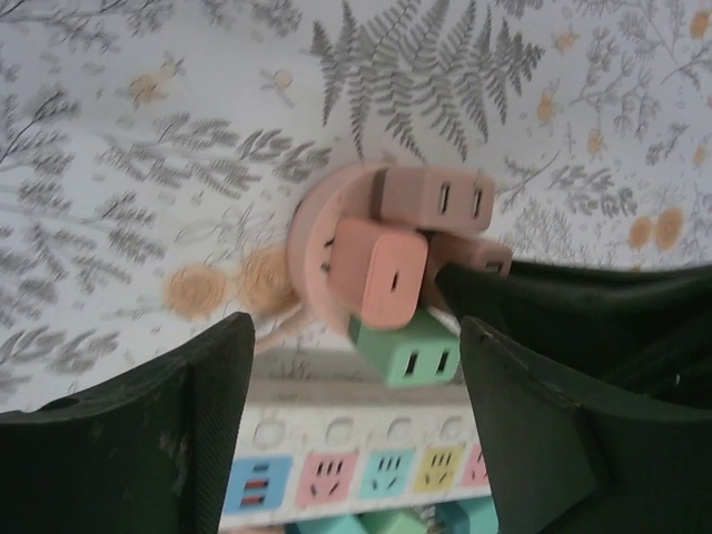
**If a tool must reach the white power strip from the side facing the green block at pixel x=416, y=355, is that left or right, from the camera's view? Answer in JSON.**
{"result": "right"}

**With view-space z negative in front of the camera, would the green block at pixel x=416, y=355 or the socket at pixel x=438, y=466 have a z of smaller magnitude? Answer the green block at pixel x=416, y=355 or the socket. Answer in JSON.**
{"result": "the green block"}

**In a mirrored copy of this image, which would be further left, the green block at pixel x=416, y=355 or the white power strip? Answer in JSON.**
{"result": "the green block"}

**If a depth image from this camera shows near things brighter, would the green block at pixel x=416, y=355 appear darker than the socket? Answer in JSON.**
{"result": "no"}

